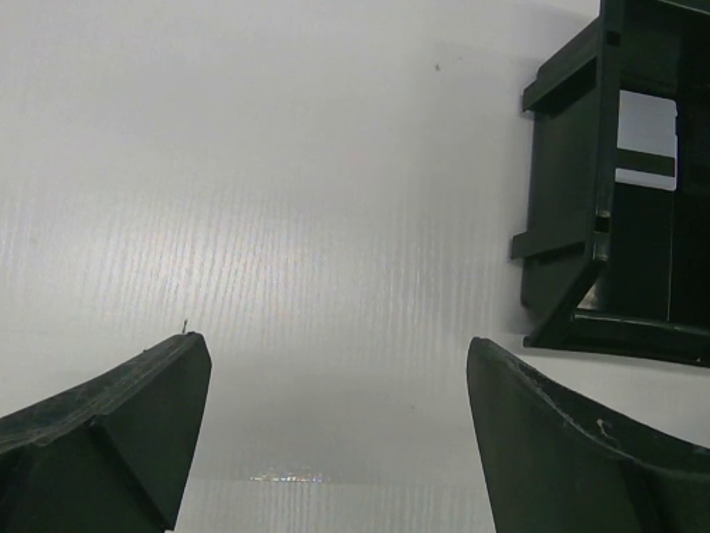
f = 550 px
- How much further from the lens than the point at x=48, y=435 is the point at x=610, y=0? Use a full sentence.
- Seen from the camera, the point at x=610, y=0 lies further off than the point at x=48, y=435 by about 18.4 centimeters.
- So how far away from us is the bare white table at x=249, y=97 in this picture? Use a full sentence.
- From the viewpoint of this photo, the bare white table at x=249, y=97 is 29.8 centimeters away.
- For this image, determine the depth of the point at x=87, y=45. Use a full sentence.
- From the lens, the point at x=87, y=45 is about 28.4 centimeters away.
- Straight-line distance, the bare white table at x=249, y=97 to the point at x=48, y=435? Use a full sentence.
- From the bare white table at x=249, y=97 to the point at x=48, y=435 it is 24.9 centimeters.
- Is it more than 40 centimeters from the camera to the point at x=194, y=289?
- no
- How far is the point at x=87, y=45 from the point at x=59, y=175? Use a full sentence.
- The point at x=87, y=45 and the point at x=59, y=175 sit about 7.0 centimeters from each other.
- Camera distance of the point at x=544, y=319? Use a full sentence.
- The point at x=544, y=319 lies at roughly 27.1 centimeters from the camera.
